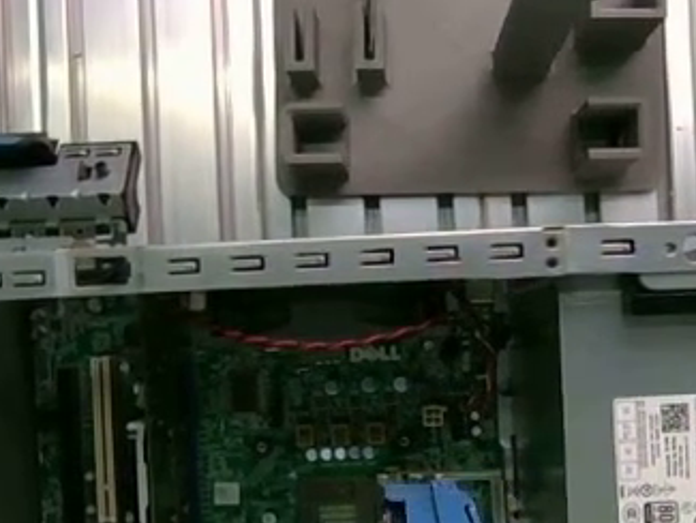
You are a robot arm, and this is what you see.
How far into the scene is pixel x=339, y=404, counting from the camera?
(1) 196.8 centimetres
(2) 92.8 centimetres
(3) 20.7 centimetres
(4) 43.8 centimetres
4
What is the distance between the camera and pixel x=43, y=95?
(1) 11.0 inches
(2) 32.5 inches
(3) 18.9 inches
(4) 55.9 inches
3
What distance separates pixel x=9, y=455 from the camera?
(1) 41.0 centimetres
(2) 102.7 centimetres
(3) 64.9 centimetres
1
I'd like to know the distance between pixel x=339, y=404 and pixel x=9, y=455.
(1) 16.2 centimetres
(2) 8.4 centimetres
1
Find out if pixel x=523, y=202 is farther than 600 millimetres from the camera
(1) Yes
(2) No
2
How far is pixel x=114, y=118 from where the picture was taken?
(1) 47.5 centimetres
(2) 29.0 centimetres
1
